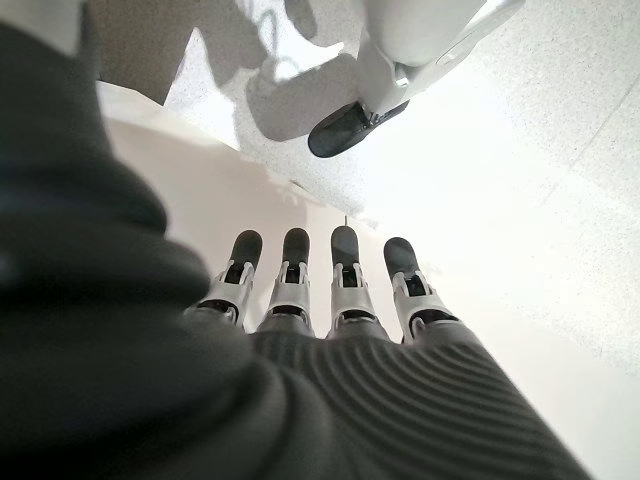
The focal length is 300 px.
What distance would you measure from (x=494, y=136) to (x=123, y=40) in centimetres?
67.7

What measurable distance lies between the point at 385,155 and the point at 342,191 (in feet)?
0.32

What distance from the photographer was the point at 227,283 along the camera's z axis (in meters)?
0.11

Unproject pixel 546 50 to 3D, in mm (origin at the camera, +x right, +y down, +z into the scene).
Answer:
(396, -299, 463)

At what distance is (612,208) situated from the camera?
1.624ft

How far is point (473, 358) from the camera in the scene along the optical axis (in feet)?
0.22

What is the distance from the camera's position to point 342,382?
0.197ft

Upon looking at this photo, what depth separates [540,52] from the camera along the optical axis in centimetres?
46.5

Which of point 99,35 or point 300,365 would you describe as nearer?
point 300,365

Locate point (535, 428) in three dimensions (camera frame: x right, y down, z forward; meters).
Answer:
(0.044, 0.034, 0.054)

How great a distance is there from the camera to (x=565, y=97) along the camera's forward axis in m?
0.47

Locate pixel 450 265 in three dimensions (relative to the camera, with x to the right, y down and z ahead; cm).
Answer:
(28.8, 4.5, 55.2)

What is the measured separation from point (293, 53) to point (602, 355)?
0.76 m

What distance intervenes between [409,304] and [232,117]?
1.766ft

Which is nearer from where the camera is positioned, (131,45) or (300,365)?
(300,365)

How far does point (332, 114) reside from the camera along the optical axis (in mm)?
516

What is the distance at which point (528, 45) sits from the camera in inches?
18.32

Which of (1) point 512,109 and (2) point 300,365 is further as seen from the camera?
(1) point 512,109

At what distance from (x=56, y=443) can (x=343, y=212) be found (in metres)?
0.51

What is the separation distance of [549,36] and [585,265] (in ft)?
1.25

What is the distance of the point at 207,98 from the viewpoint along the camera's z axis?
21.63 inches
